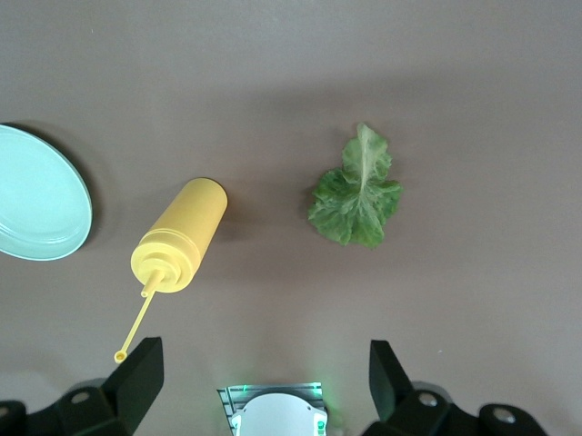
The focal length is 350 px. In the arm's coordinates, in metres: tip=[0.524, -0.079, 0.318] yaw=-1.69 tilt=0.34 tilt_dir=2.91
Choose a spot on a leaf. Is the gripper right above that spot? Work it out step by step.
Leaf: at (356, 199)
Spot straight below the gripper: (291, 156)
Error right in the picture ≈ 0.084 m
Error up in the picture ≈ -0.051 m
Picture right, in the arm's axes = (cos(yaw), sin(yaw)) = (cos(-1.69), sin(-1.69)) = (-0.119, -0.993)
Picture up, in the arm's axes = (-sin(yaw), cos(yaw)) = (0.993, -0.119)
Move = error right × picture right + error up × picture up = 0.084 × (-0.119, -0.993) + (-0.051) × (0.993, -0.119) = (-0.061, -0.077) m
New position = tip + move = (0.524, -0.079) + (-0.061, -0.077) = (0.463, -0.156) m
Length of the move = √((-0.061)² + (-0.077)²) = 0.098 m
Lined up (within 0.02 m)? 0.098 ≥ 0.02, so no
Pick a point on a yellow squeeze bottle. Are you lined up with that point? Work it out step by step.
Yellow squeeze bottle: at (166, 258)
Spot straight below the gripper: (291, 156)
Error right in the picture ≈ -0.111 m
Error up in the picture ≈ -0.049 m
Picture right, in the arm's axes = (cos(yaw), sin(yaw)) = (cos(-1.69), sin(-1.69)) = (-0.119, -0.993)
Picture up, in the arm's axes = (-sin(yaw), cos(yaw)) = (0.993, -0.119)
Move = error right × picture right + error up × picture up = -0.111 × (-0.119, -0.993) + (-0.049) × (0.993, -0.119) = (-0.035, 0.116) m
New position = tip + move = (0.524, -0.079) + (-0.035, 0.116) = (0.489, 0.037) m
Length of the move = √((-0.035)² + 0.116²) = 0.121 m
Lined up (within 0.02 m)? 0.121 ≥ 0.02, so no
